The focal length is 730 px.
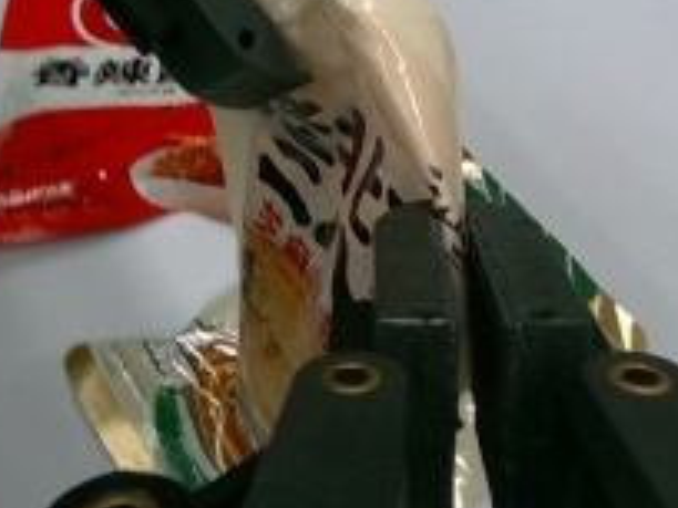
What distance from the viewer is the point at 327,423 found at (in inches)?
2.42

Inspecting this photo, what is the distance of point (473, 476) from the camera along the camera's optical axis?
0.250 metres

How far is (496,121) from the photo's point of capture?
0.348m

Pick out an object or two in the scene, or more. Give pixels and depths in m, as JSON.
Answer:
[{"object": "gold-edged green packet", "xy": [167, 400], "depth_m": 0.248}, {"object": "pouch", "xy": [350, 151], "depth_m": 0.100}]

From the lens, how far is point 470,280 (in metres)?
0.090

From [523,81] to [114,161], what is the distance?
20.4 centimetres

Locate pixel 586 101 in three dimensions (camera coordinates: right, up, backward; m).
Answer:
(0.127, 0.078, -0.357)

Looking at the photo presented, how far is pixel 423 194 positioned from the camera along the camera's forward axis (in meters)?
0.094

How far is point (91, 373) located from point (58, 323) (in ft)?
0.105

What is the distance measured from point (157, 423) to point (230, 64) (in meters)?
0.169

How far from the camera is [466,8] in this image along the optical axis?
0.396 m

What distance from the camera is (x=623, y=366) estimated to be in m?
0.068

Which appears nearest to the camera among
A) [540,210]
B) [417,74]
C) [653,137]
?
[417,74]

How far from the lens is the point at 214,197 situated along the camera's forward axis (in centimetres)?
30.5

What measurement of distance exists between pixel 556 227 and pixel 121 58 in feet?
0.736

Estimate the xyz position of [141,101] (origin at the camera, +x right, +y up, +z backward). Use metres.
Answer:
(-0.088, 0.069, -0.327)

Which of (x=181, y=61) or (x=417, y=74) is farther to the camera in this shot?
(x=181, y=61)

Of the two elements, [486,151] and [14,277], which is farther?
[486,151]
